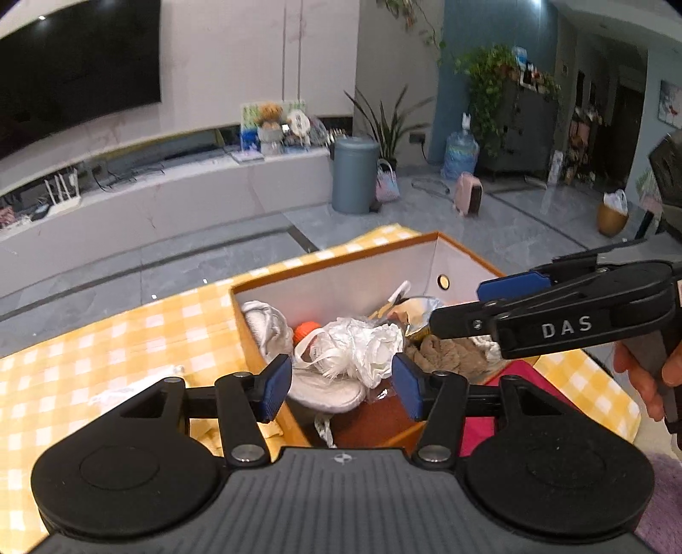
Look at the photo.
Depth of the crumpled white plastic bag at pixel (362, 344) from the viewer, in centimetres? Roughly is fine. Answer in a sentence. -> The estimated depth of the crumpled white plastic bag at pixel (362, 344) from the camera is 28 cm.
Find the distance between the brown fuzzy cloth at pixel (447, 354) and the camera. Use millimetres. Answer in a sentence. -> From where the picture was taken, the brown fuzzy cloth at pixel (447, 354) is about 321 mm away.
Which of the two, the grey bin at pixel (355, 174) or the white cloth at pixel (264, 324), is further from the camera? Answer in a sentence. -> Of the two, the grey bin at pixel (355, 174) and the white cloth at pixel (264, 324), the farther is the grey bin.
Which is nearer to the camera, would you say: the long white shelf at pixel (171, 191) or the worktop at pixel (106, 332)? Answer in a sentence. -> Of the long white shelf at pixel (171, 191) and the worktop at pixel (106, 332), the shallower in depth is the worktop.
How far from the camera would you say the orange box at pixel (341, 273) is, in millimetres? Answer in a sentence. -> The distance between the lens and the orange box at pixel (341, 273) is 367 mm.
